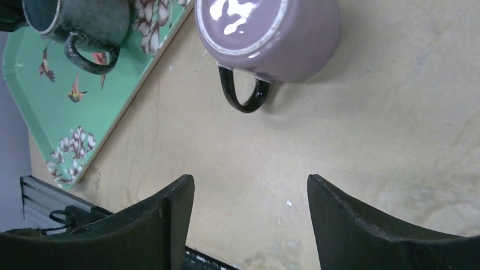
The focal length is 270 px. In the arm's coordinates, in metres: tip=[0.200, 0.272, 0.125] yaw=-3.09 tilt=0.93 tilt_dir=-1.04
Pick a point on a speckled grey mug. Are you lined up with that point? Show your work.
Speckled grey mug: at (85, 24)
Spot straight below the gripper: (317, 157)
Gap right in the picture ≈ -0.229 m
Gap up in the picture ≈ 0.138 m
Picture right, in the arm's axes = (cos(yaw), sin(yaw)) = (cos(-3.09), sin(-3.09)) = (-0.999, -0.052)
Picture up, in the arm's axes = (-sin(yaw), cos(yaw)) = (0.052, -0.999)
Move = gap right × picture right + gap up × picture up = -0.229 × (-0.999, -0.052) + 0.138 × (0.052, -0.999) = (0.236, -0.126) m
New position = tip + move = (0.200, 0.272) + (0.236, -0.126) = (0.436, 0.146) m
Length of the move = √(0.236² + (-0.126)²) = 0.268 m
Lined up (within 0.02 m)? 0.268 ≥ 0.02, so no
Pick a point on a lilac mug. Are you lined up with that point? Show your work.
Lilac mug: at (270, 38)
Spot straight below the gripper: (317, 157)
Gap right in the picture ≈ -0.001 m
Gap up in the picture ≈ 0.083 m
Picture right, in the arm's axes = (cos(yaw), sin(yaw)) = (cos(-3.09), sin(-3.09)) = (-0.999, -0.052)
Picture up, in the arm's axes = (-sin(yaw), cos(yaw)) = (0.052, -0.999)
Move = gap right × picture right + gap up × picture up = -0.001 × (-0.999, -0.052) + 0.083 × (0.052, -0.999) = (0.005, -0.083) m
New position = tip + move = (0.200, 0.272) + (0.005, -0.083) = (0.205, 0.189) m
Length of the move = √(0.005² + (-0.083)²) = 0.083 m
Lined up (within 0.02 m)? 0.083 ≥ 0.02, so no
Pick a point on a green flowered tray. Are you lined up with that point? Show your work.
Green flowered tray: at (73, 102)
Spot straight below the gripper: (317, 157)
Gap right in the picture ≈ -0.403 m
Gap up in the picture ≈ 0.067 m
Picture right, in the arm's axes = (cos(yaw), sin(yaw)) = (cos(-3.09), sin(-3.09)) = (-0.999, -0.052)
Picture up, in the arm's axes = (-sin(yaw), cos(yaw)) = (0.052, -0.999)
Move = gap right × picture right + gap up × picture up = -0.403 × (-0.999, -0.052) + 0.067 × (0.052, -0.999) = (0.406, -0.046) m
New position = tip + move = (0.200, 0.272) + (0.406, -0.046) = (0.606, 0.226) m
Length of the move = √(0.406² + (-0.046)²) = 0.409 m
Lined up (within 0.02 m)? 0.409 ≥ 0.02, so no
